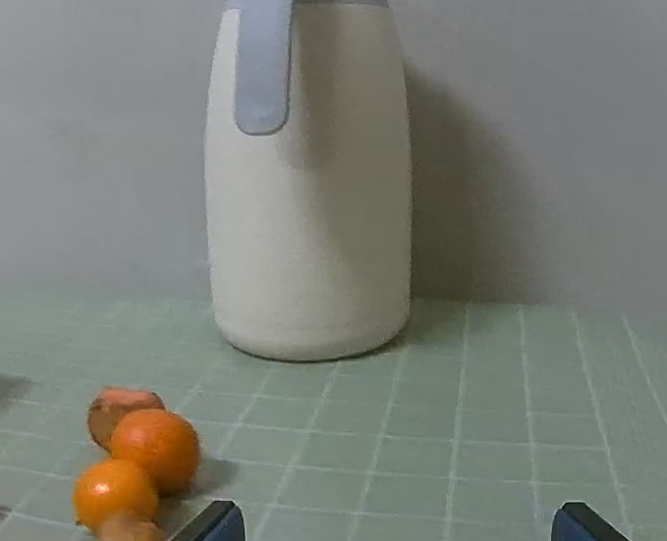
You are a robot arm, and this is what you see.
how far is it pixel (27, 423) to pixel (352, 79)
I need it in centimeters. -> 25.7 centimeters
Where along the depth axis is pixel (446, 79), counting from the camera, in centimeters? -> 52.4 centimeters
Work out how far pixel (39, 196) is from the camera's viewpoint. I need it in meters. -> 0.628 meters
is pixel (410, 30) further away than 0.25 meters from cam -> Yes
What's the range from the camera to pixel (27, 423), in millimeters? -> 367 millimeters
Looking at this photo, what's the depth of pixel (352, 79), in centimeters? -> 39.6 centimeters
